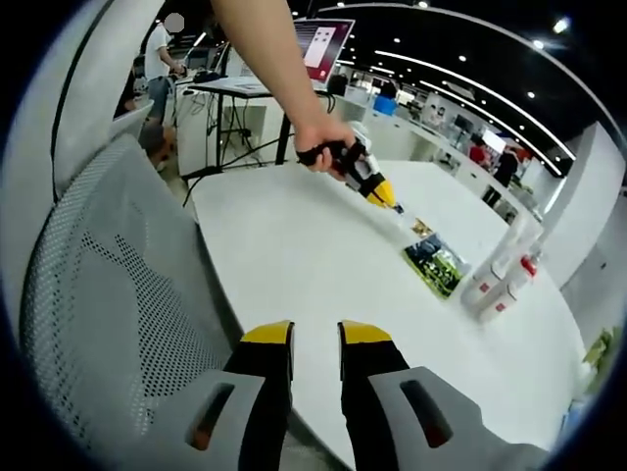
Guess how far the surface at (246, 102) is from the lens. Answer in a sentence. I'd estimate 1496 millimeters.
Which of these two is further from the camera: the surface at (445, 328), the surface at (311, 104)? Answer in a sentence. The surface at (311, 104) is the more distant one.
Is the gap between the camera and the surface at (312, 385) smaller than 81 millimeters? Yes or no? no
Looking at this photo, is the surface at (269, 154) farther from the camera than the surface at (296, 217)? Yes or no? yes
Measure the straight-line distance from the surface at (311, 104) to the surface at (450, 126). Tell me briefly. ~5979 millimeters
